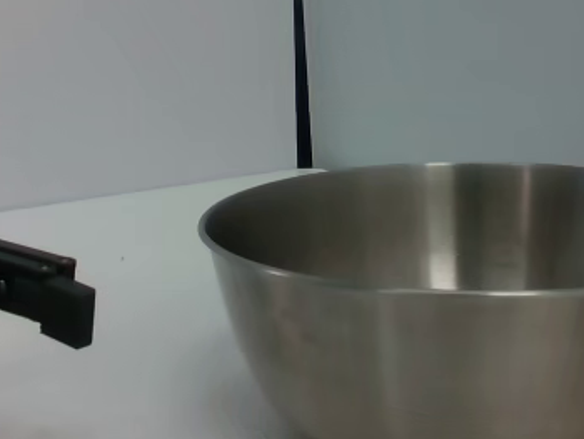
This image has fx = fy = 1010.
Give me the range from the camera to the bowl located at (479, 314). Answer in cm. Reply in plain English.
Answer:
The bowl located at (479, 314) appears at a camera distance of 31 centimetres.
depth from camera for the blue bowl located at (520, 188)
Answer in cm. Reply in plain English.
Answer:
I'd need a view that shows the blue bowl, and this one doesn't.
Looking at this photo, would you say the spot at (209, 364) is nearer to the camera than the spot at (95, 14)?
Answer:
Yes.
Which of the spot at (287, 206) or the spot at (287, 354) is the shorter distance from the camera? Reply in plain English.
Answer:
Weighing the spot at (287, 206) against the spot at (287, 354) for camera distance, the nearer is the spot at (287, 354).
